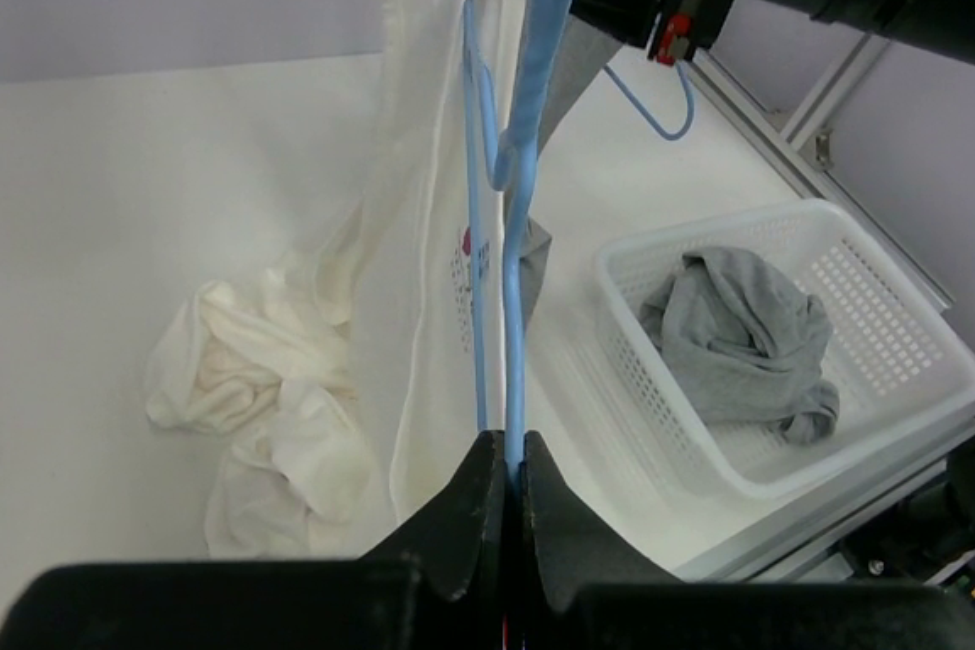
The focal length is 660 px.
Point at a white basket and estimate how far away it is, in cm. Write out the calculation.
Position in the image: (897, 364)
Endpoints: (715, 218), (850, 467)
Size in the image = √((850 - 715)² + (467 - 218)²) = 283 px
True size ≈ 26.9 cm
Depth = focal length · true size / size in the image = 660 · 26.9 / 283 = 62.7 cm
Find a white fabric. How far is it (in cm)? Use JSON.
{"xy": [254, 361], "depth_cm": 52.8}
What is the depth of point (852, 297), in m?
0.724
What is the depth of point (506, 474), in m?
0.116
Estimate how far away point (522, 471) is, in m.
0.116
